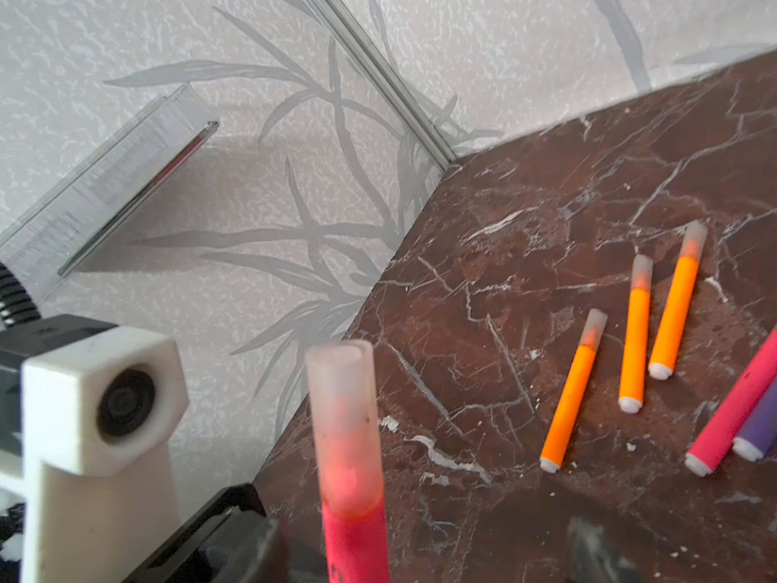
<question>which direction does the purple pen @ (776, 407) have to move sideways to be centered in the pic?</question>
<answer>left</answer>
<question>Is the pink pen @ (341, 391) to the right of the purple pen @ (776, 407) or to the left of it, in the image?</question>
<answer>left</answer>
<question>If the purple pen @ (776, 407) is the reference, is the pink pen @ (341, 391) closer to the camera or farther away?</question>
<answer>closer</answer>
